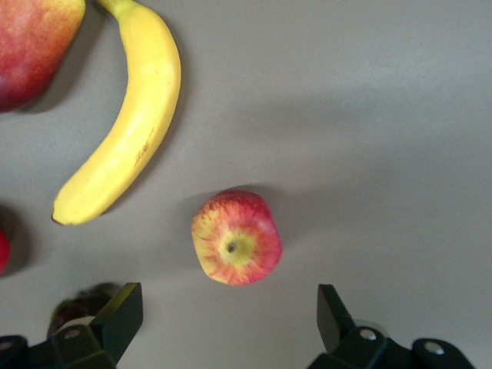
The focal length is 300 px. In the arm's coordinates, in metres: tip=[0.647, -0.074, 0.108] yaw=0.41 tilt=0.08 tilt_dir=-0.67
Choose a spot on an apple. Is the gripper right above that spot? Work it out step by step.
Apple: pixel (236, 238)
Going straight down, the gripper lands at: (231, 262)
Error right in the picture: about 0.003 m
Error up in the picture: about 0.017 m
Picture right, in the arm's axes = (cos(yaw), sin(yaw)) = (cos(0.41), sin(0.41)) = (0.917, 0.399)
Picture up, in the arm's axes = (-sin(yaw), cos(yaw)) = (-0.399, 0.917)
Move = error right * picture right + error up * picture up = 0.003 * (0.917, 0.399) + 0.017 * (-0.399, 0.917) = (-0.004, 0.017) m
New position = tip + move = (0.647, -0.074) + (-0.004, 0.017) = (0.643, -0.057) m
Length of the move = sqrt((-0.004)^2 + 0.017^2) = 0.017 m
Lined up (within 0.02 m)? 0.017 < 0.02, so yes
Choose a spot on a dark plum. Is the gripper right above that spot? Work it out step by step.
Dark plum: pixel (70, 309)
Going straight down, the gripper lands at: (231, 262)
Error right in the picture: about -0.137 m
Error up in the picture: about -0.049 m
Picture right, in the arm's axes = (cos(yaw), sin(yaw)) = (cos(0.41), sin(0.41)) = (0.917, 0.399)
Picture up, in the arm's axes = (-sin(yaw), cos(yaw)) = (-0.399, 0.917)
Move = error right * picture right + error up * picture up = -0.137 * (0.917, 0.399) + (-0.049) * (-0.399, 0.917) = (-0.106, -0.100) m
New position = tip + move = (0.647, -0.074) + (-0.106, -0.100) = (0.541, -0.174) m
Length of the move = sqrt((-0.106)^2 + (-0.100)^2) = 0.146 m
Lined up (within 0.02 m)? 0.146 >= 0.02, so no
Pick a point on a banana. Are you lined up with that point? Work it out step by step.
Banana: pixel (127, 130)
Going straight down, the gripper lands at: (231, 262)
Error right in the picture: about -0.075 m
Error up in the picture: about 0.096 m
Picture right, in the arm's axes = (cos(yaw), sin(yaw)) = (cos(0.41), sin(0.41)) = (0.917, 0.399)
Picture up, in the arm's axes = (-sin(yaw), cos(yaw)) = (-0.399, 0.917)
Move = error right * picture right + error up * picture up = -0.075 * (0.917, 0.399) + 0.096 * (-0.399, 0.917) = (-0.107, 0.058) m
New position = tip + move = (0.647, -0.074) + (-0.107, 0.058) = (0.540, -0.016) m
Length of the move = sqrt((-0.107)^2 + 0.058^2) = 0.122 m
Lined up (within 0.02 m)? 0.122 >= 0.02, so no
